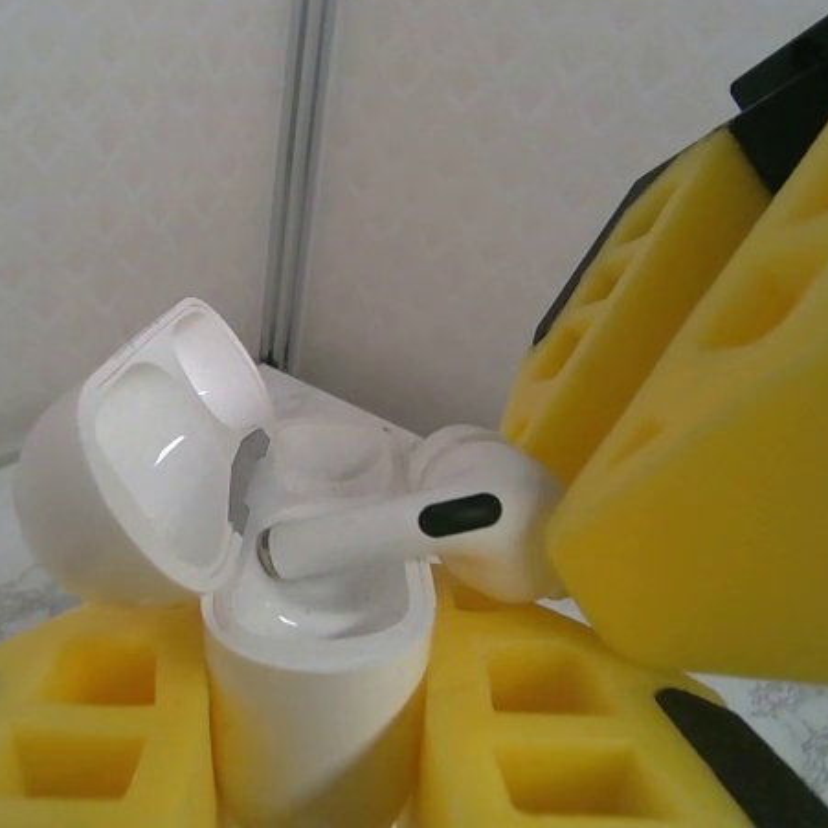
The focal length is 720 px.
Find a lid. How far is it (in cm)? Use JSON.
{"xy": [160, 443], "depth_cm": 6.9}
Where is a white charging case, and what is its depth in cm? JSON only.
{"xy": [309, 654], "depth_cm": 5.8}
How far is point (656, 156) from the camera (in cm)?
60.5
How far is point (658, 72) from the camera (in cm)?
58.6
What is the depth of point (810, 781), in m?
0.430
